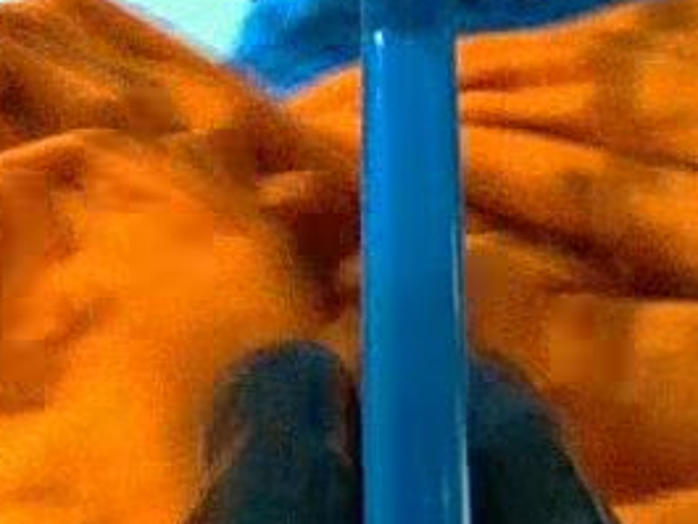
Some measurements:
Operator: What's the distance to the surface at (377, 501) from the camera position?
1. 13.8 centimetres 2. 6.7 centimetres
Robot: 2.
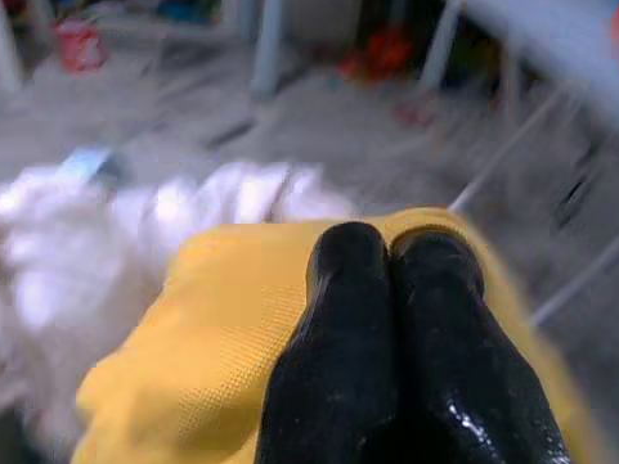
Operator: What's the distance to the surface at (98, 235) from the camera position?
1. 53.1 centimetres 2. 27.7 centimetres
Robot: 2.
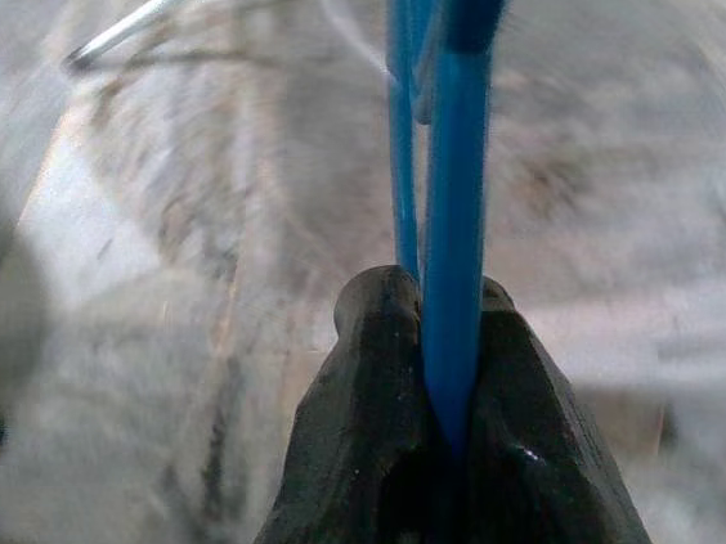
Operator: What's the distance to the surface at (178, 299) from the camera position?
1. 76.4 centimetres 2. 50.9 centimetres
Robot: 1.
